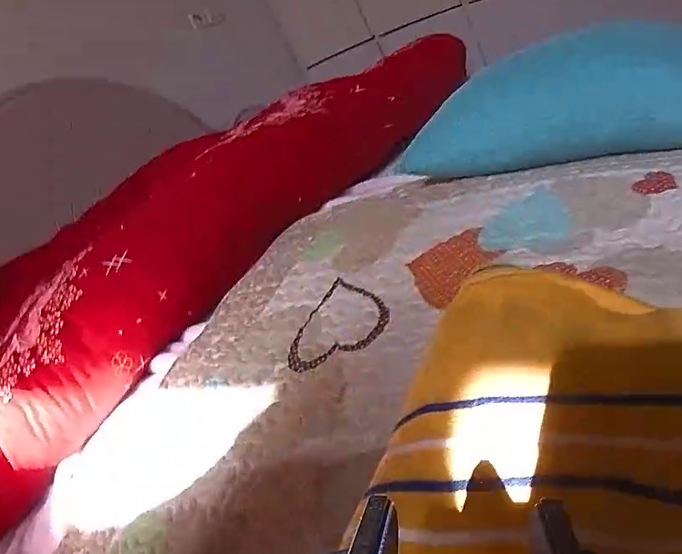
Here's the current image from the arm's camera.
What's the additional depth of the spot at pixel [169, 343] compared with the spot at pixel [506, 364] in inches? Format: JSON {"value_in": 16.8}
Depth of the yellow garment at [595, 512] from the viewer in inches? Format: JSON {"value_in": 5.4}
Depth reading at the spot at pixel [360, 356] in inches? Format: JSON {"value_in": 16.3}
